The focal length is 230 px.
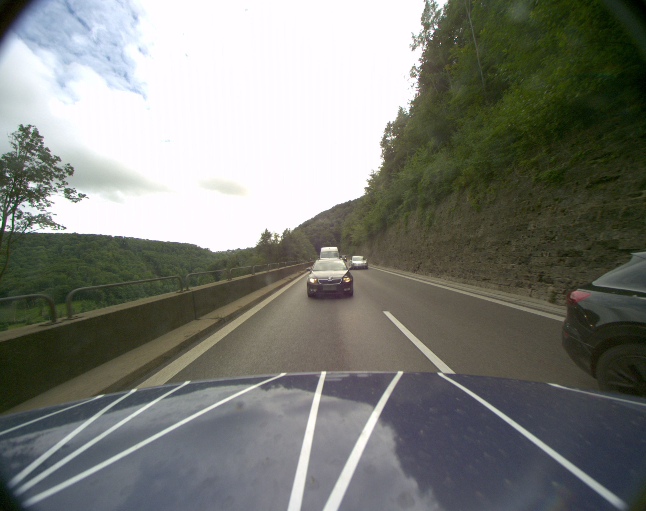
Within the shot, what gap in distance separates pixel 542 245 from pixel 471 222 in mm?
4021

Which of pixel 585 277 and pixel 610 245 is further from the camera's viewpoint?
pixel 610 245

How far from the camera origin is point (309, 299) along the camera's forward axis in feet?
28.6

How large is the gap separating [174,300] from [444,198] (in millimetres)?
14502

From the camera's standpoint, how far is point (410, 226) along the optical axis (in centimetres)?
1944

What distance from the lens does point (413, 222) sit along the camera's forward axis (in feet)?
62.2

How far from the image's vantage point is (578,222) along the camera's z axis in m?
5.87

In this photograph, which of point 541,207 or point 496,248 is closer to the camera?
point 541,207

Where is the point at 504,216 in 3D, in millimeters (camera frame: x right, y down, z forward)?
(6784, -1573, 8558)

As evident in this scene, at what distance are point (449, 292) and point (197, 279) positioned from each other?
29.3 feet

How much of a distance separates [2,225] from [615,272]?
98.2 feet

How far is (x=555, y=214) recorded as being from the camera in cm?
658

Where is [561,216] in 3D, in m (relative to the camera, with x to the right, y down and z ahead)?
(6.66, -1.16, 6.37)

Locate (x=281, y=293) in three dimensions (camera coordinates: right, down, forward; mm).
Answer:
(-2011, 1636, 10607)

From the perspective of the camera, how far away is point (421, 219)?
669 inches

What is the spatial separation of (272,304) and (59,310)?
5567 mm

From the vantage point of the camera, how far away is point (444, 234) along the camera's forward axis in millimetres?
12948

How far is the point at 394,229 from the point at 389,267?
14.1 ft

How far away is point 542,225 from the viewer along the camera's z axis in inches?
270

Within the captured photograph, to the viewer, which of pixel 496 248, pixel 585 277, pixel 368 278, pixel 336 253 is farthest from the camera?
pixel 336 253

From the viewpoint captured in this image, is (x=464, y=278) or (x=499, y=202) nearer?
(x=499, y=202)

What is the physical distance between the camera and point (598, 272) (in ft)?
10.7

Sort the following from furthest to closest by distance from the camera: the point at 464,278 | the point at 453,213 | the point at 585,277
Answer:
the point at 453,213 → the point at 464,278 → the point at 585,277
